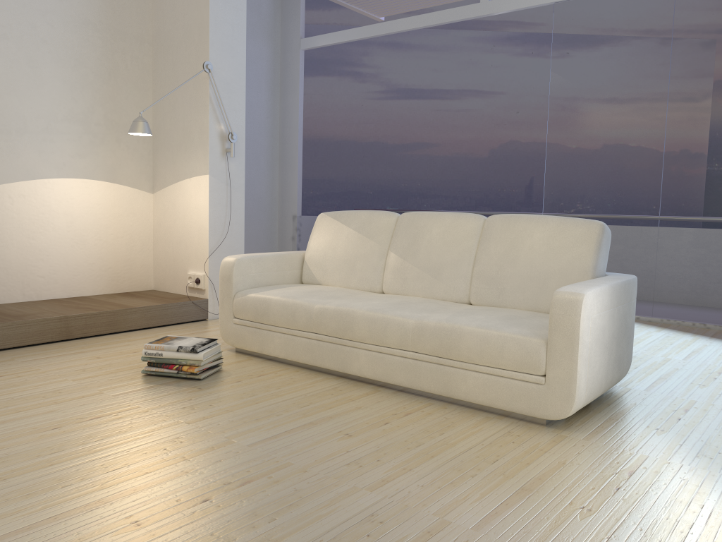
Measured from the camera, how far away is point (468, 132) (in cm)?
1095

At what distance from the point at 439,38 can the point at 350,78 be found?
1679 millimetres

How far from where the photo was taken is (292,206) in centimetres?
766

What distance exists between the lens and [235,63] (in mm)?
4731

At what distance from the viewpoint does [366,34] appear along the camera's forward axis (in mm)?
6831

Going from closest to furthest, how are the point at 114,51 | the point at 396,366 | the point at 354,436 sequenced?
the point at 354,436, the point at 396,366, the point at 114,51

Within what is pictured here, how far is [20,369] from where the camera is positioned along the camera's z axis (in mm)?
3195

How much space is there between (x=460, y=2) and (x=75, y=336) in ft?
31.4

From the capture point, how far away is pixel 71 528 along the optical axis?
5.39 ft

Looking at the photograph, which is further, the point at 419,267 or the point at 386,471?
the point at 419,267

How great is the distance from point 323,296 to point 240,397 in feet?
2.73

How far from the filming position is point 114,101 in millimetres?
4741

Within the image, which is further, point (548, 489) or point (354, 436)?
point (354, 436)

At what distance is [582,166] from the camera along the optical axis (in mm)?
5498

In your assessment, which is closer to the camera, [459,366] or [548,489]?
[548,489]

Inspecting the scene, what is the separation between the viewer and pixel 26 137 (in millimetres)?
4262

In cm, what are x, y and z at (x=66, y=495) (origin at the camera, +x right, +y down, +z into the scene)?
(-86, 66, 183)

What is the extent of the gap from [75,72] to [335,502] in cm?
392

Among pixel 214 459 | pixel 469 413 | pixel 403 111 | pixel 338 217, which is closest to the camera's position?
pixel 214 459

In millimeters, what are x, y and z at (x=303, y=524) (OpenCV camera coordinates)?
(-156, 688, 1697)

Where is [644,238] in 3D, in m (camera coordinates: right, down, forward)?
(2.37, -0.27, 5.22)

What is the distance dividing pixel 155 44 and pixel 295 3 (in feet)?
9.80

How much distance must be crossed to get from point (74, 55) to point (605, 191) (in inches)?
171
